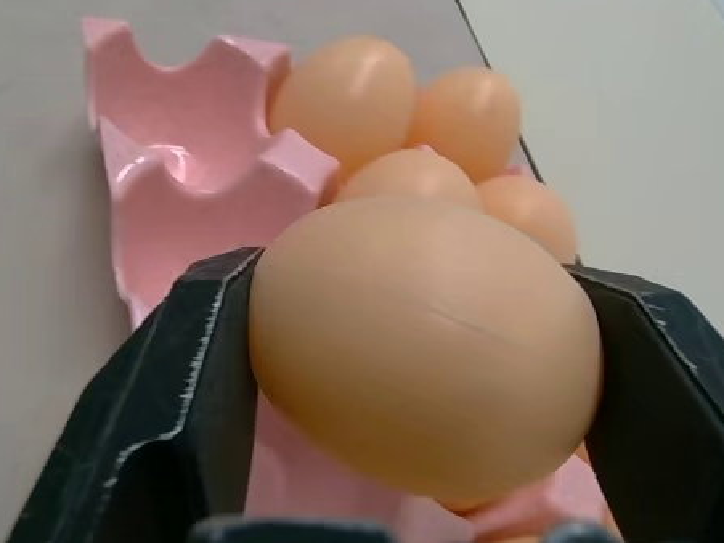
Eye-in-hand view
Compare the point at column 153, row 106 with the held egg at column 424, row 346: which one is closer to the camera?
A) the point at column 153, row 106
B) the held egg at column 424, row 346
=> B
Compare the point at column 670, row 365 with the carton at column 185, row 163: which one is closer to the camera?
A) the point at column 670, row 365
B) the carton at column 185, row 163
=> A
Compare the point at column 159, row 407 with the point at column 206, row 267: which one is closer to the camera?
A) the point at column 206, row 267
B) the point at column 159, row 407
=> B
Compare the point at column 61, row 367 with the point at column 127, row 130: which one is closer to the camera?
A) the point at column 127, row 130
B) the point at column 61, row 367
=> B
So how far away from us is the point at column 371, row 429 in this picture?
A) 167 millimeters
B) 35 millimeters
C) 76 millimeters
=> C
